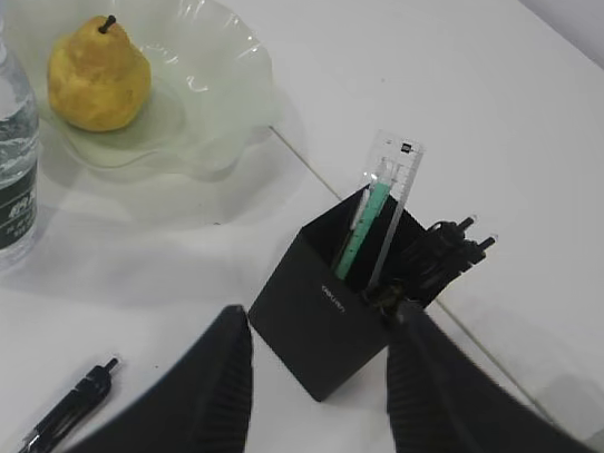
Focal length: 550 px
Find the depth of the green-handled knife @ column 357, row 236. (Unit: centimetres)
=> roughly 33 centimetres
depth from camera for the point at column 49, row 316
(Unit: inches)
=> roughly 13 inches
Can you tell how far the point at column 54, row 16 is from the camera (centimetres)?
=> roughly 42 centimetres
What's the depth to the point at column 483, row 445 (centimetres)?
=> roughly 7 centimetres
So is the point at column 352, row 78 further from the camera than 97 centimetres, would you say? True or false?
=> false
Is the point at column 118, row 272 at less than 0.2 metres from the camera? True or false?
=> false
